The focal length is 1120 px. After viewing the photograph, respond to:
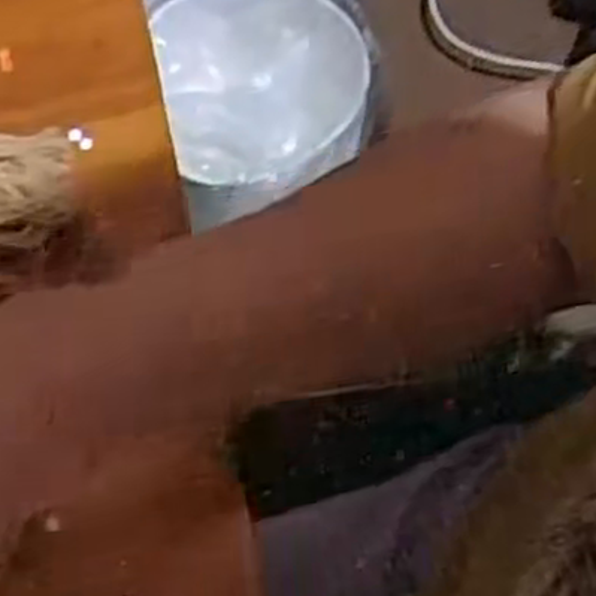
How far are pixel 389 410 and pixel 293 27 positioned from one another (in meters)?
0.475

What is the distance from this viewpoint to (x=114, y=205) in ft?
1.344

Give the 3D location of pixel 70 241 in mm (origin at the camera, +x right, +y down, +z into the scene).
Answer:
(-81, -20, 397)

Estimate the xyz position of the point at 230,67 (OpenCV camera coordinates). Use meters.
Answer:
(-0.046, -0.158, 0.775)

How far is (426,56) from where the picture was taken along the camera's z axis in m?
0.803

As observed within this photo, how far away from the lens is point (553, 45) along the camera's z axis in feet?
2.629

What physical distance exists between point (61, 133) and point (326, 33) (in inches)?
15.48

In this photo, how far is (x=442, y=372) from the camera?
0.370 m

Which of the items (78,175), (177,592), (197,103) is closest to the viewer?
(177,592)

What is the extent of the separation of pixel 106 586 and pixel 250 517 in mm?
53

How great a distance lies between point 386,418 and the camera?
372 millimetres

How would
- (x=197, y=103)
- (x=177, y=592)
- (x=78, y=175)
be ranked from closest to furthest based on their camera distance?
(x=177, y=592), (x=78, y=175), (x=197, y=103)

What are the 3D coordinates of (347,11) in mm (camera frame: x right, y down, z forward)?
(34, -197, 778)

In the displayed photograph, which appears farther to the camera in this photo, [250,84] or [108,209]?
[250,84]

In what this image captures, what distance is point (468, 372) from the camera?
369 millimetres

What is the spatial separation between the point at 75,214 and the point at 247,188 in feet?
1.100

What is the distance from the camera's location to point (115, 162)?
0.423m

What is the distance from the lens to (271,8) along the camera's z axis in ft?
2.595

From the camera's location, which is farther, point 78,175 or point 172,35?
point 172,35

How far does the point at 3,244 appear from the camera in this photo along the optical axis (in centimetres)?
38.2

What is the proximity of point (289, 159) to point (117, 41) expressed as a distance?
0.293 meters

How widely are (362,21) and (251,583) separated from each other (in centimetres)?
49.9
